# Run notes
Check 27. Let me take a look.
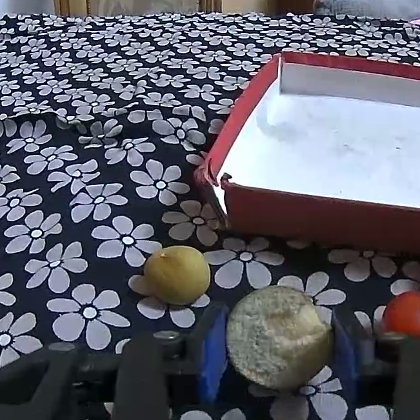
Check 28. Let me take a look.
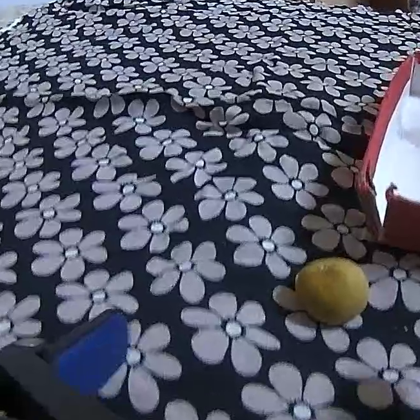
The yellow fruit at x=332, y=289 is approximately 1.2in in width.
